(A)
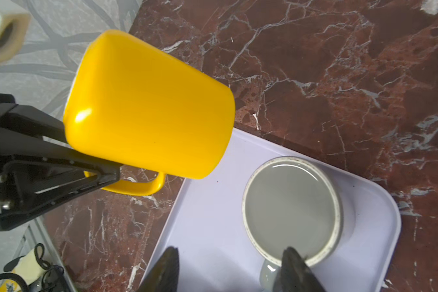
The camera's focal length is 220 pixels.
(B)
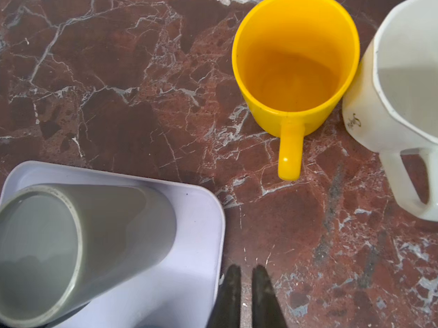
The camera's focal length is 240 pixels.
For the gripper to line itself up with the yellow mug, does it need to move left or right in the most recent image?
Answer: right
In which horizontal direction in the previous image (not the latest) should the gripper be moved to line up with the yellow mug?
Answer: left
